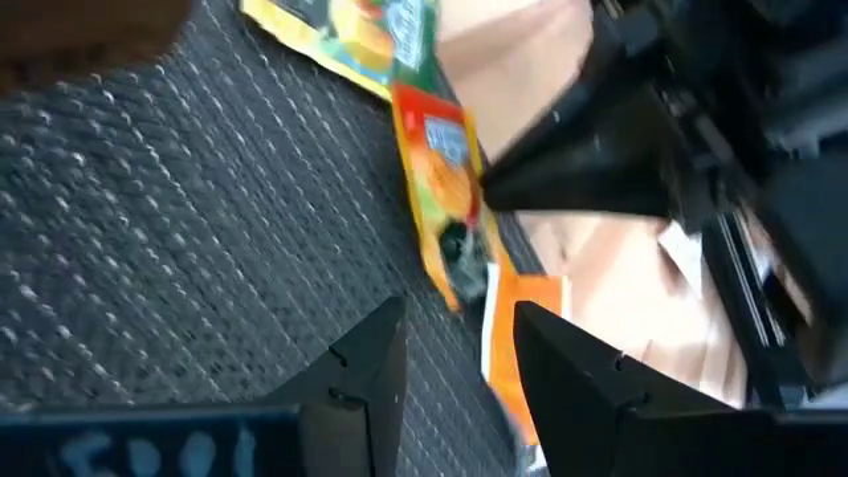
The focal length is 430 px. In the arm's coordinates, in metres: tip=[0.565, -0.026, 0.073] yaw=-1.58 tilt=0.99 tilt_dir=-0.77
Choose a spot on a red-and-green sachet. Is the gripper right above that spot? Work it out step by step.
Red-and-green sachet: pixel (443, 199)
Spot straight below the gripper: (362, 329)
Gap right in the image ≈ 0.027 m
Gap up in the image ≈ 0.050 m
Image right, in the arm's axes = (cos(yaw), sin(yaw)) = (cos(-1.58), sin(-1.58)) = (-0.009, -1.000)
Image up, in the arm's axes = (-sin(yaw), cos(yaw)) = (1.000, -0.009)
Move = gap right × image right + gap up × image up = 0.027 × (-0.009, -1.000) + 0.050 × (1.000, -0.009) = (0.050, -0.027) m
Target = tip + move = (0.565, -0.026) + (0.050, -0.027) = (0.615, -0.053) m
Distance to move = √(0.050² + (-0.027)²) = 0.057 m
Lined up (within 0.02 m)? 0.057 ≥ 0.02, so no
